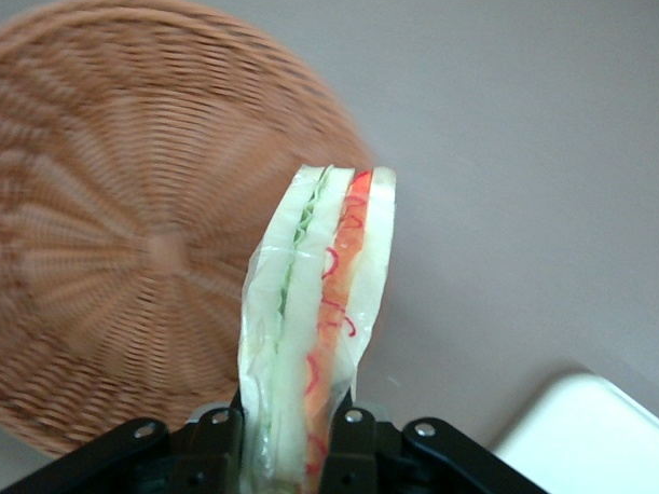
nearest pick (the sandwich seen at (319,309), the cream tray seen at (599,437)) = sandwich
Distance (the cream tray seen at (599,437), the sandwich seen at (319,309)) (inches) = 12
the wicker basket seen at (123,233) distance to camera (inches) = 11
the point at (421,286) camera depth (inches) = 12
the wicker basket seen at (123,233) to the point at (46,386) dist (inches) = 5
